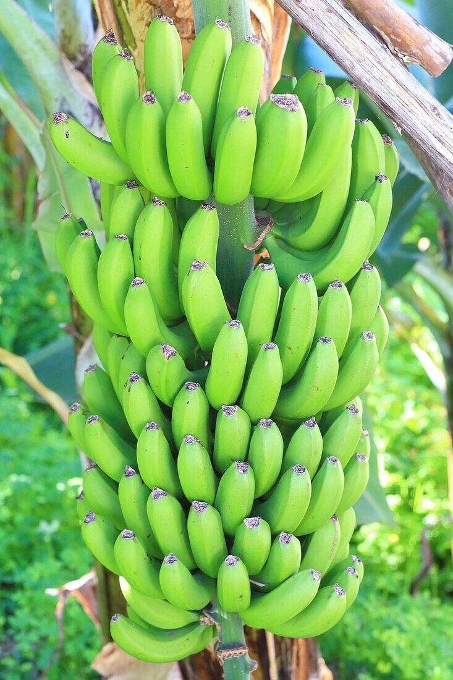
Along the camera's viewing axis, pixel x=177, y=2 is 1.33 meters out.
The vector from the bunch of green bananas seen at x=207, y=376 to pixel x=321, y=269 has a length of 0.21 meters.
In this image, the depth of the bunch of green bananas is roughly 1.27 meters.
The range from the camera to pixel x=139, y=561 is 1.25 meters.
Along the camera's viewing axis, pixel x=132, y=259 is 1.25 meters out.
